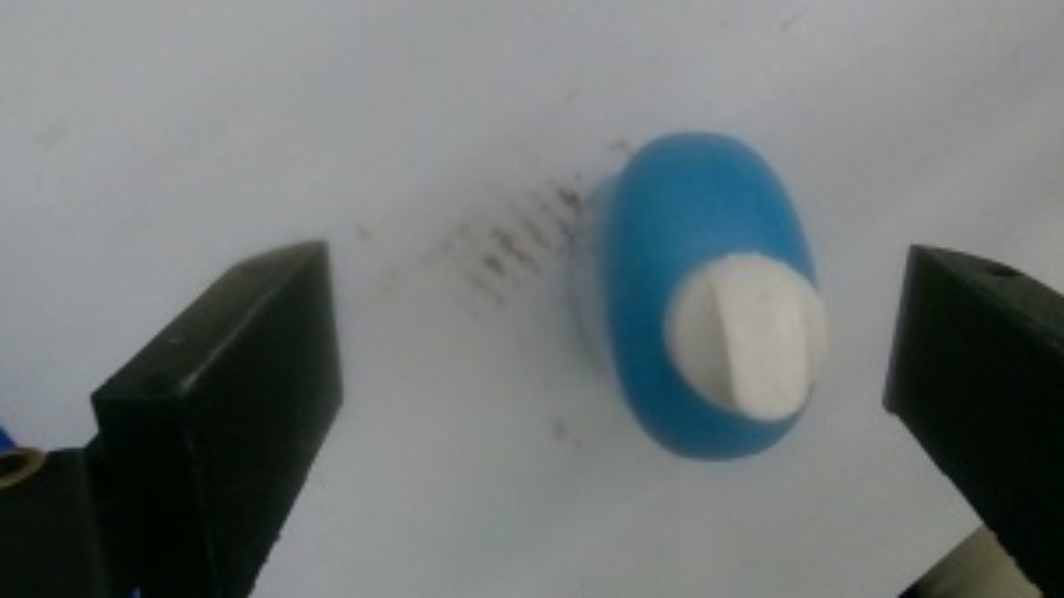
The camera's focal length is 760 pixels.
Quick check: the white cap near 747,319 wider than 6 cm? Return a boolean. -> false
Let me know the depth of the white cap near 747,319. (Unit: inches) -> 5.9
